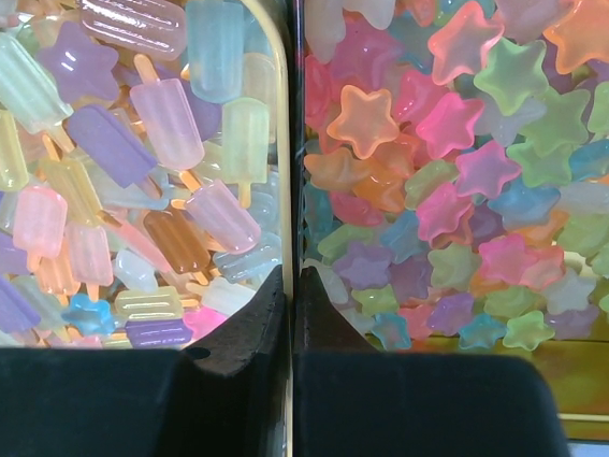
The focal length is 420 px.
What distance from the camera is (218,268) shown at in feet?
0.515

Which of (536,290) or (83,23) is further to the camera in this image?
(536,290)

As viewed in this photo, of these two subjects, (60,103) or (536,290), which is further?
(536,290)

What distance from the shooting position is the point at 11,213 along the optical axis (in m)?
0.153

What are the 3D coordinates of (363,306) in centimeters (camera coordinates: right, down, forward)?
(2.5, 3.3, 17.8)

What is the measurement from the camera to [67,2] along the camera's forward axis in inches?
4.68

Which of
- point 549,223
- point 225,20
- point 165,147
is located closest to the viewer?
point 225,20

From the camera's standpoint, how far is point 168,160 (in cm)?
14.0

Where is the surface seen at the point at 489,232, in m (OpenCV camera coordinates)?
(0.071, 0.002, 0.161)

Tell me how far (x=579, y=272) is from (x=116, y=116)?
18.1 cm

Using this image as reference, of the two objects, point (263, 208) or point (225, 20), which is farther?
point (263, 208)

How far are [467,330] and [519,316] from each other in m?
0.022

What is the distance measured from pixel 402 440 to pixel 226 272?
132mm

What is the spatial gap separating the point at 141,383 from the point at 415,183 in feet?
0.438

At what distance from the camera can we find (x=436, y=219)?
159mm

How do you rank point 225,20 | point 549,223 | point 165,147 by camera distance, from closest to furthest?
1. point 225,20
2. point 165,147
3. point 549,223

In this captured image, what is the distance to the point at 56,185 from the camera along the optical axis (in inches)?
5.79

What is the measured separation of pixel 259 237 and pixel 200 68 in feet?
0.191

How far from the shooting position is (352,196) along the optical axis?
15.6cm

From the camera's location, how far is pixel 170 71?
0.413ft

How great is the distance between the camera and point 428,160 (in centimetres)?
14.9

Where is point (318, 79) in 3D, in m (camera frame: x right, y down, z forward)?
(0.004, -0.048, 0.136)

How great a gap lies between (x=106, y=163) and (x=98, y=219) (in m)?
0.023
